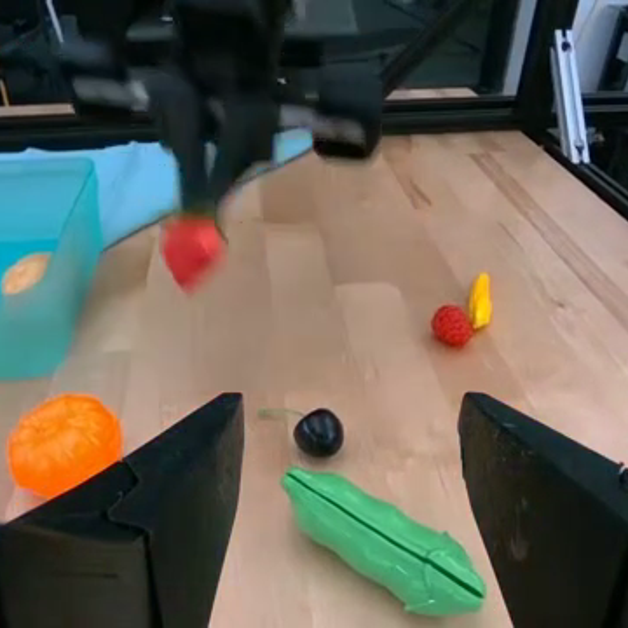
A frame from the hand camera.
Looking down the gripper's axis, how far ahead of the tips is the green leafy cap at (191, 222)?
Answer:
197 mm.
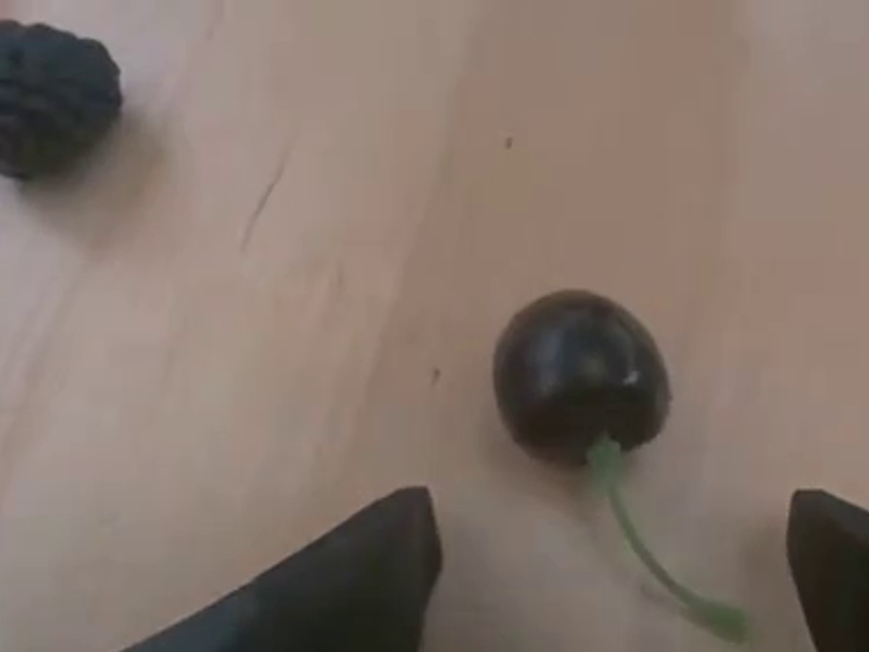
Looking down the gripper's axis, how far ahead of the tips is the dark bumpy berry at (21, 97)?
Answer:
27 mm.
